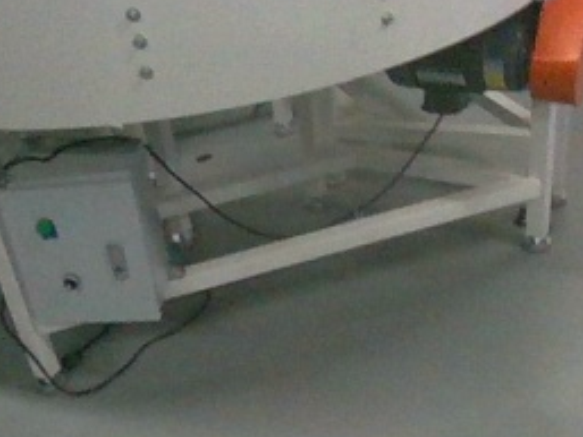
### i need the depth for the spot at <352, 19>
1.438 m

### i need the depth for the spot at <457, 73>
1.785 m

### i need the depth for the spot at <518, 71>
1.727 m

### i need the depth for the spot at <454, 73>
1.788 m

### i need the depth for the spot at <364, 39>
1.459 m

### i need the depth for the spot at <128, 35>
1.372 m

